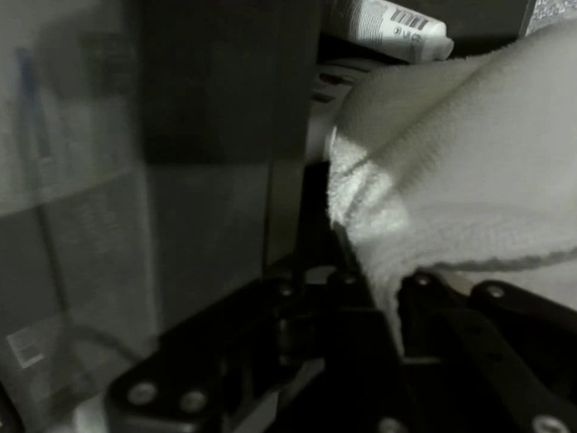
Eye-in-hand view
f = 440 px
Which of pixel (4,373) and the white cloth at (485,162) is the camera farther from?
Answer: pixel (4,373)
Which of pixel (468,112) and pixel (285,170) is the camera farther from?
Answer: pixel (468,112)
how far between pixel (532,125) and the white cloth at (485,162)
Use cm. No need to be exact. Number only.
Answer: 2
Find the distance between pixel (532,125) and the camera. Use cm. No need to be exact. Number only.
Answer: 14
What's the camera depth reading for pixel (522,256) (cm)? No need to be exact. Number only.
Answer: 14
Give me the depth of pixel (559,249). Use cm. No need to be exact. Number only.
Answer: 14
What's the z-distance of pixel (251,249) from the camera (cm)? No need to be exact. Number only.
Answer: 12
